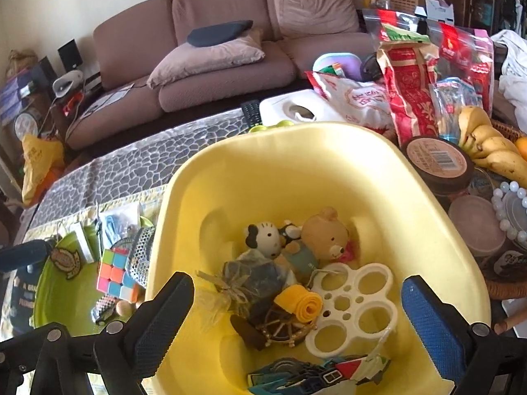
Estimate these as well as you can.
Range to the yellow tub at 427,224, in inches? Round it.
7
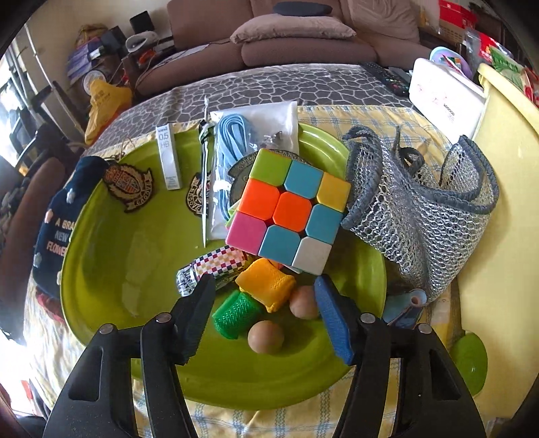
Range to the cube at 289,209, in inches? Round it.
4
